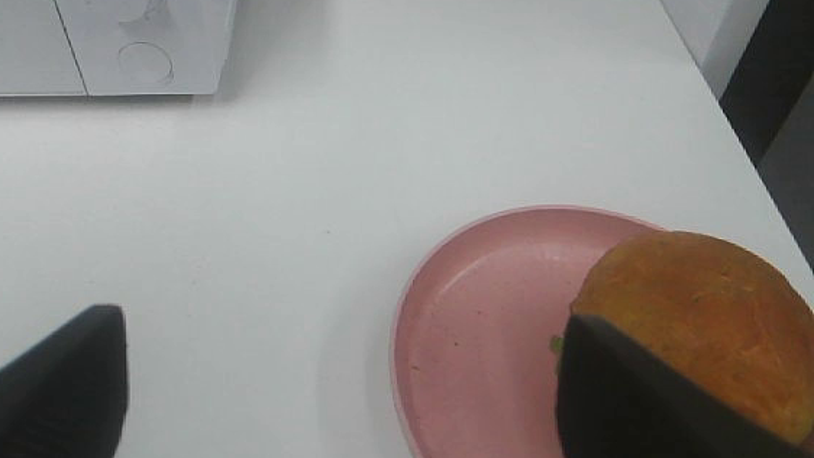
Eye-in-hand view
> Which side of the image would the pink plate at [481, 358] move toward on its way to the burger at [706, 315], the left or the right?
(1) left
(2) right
(2) right
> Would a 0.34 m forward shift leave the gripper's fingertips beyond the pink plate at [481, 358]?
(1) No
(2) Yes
(2) Yes
